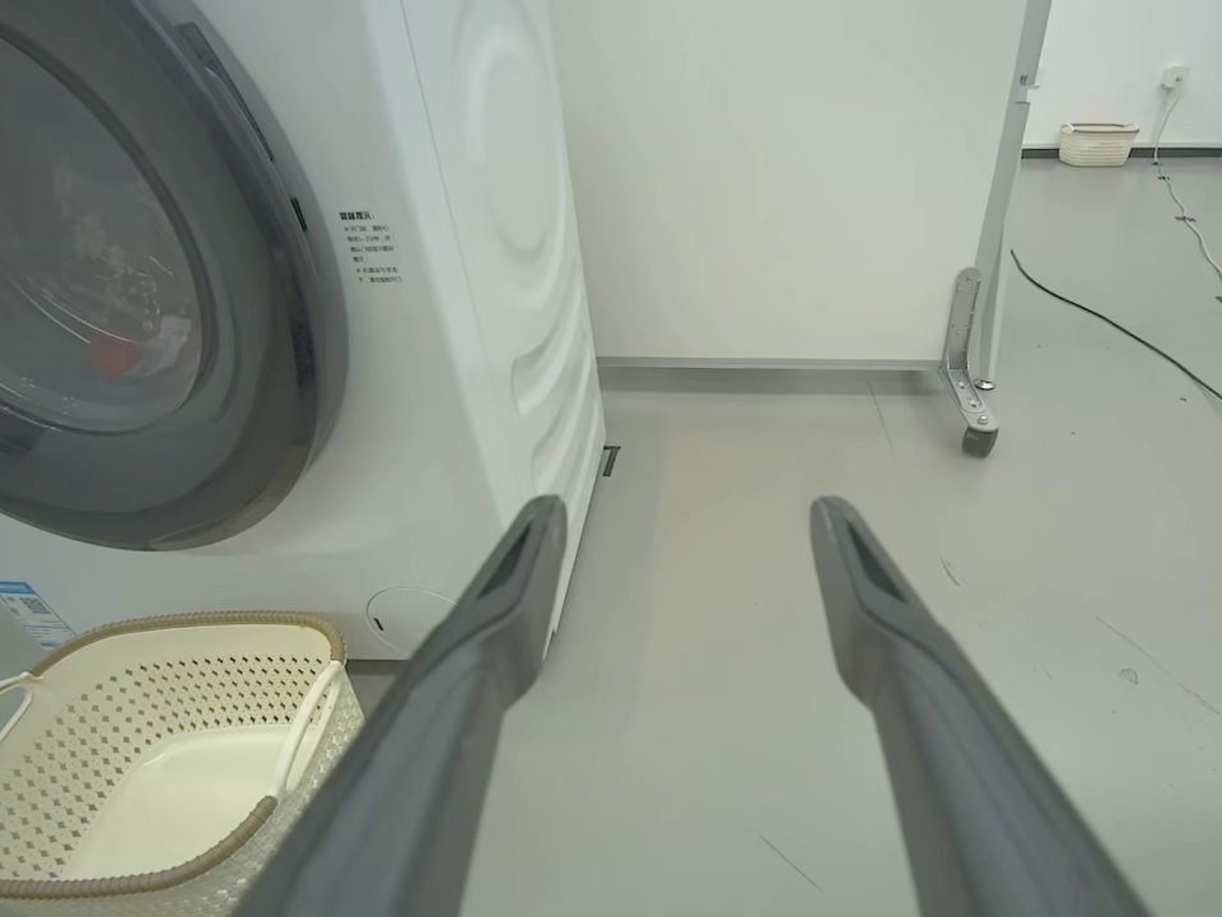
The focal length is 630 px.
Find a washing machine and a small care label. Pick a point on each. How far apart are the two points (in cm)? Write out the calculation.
Washing machine: pixel (224, 392), depth ≈ 42.0 cm
Small care label: pixel (372, 246), depth ≈ 38.8 cm
Gap in the image plane ≈ 14.6 cm
Depth gap = 42.0 - 38.8 = 3.2 cm
Distance = sqrt(gap in the image plane^2 + depth gap^2) = sqrt(14.6^2 + 3.2^2) = 14.9 cm
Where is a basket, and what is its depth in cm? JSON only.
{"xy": [1096, 144], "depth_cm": 244.6}
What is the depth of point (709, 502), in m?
0.867
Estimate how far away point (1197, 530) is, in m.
0.766
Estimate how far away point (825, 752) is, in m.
0.560
